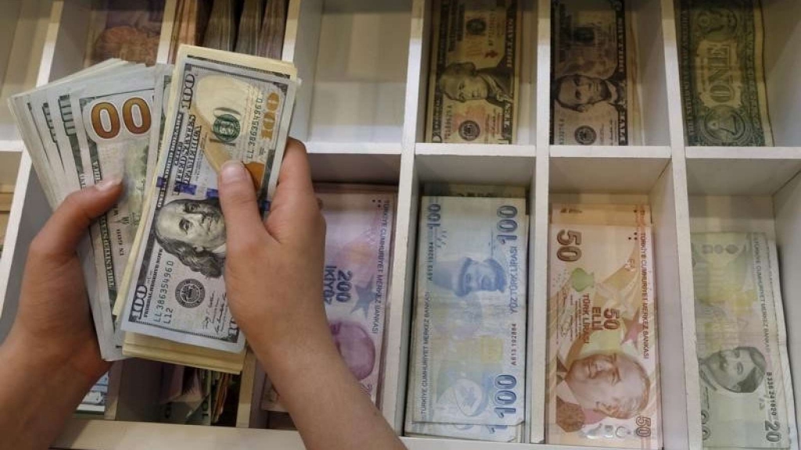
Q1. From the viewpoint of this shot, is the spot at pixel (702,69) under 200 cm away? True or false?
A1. true

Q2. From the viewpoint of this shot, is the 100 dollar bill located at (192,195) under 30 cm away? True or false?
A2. false

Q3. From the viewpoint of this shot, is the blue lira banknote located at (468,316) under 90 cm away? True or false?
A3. true

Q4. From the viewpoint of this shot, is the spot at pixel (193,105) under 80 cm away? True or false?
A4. true

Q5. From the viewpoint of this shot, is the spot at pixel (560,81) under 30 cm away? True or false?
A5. false

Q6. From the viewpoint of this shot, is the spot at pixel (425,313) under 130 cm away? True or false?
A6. true

